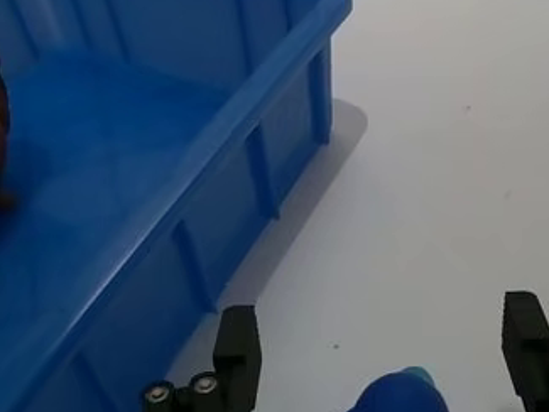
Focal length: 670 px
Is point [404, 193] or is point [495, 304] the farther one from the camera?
point [404, 193]
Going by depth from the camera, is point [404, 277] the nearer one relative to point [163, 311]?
no
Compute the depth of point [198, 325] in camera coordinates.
about 9.5 inches
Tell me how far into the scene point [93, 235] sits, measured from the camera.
about 10.8 inches
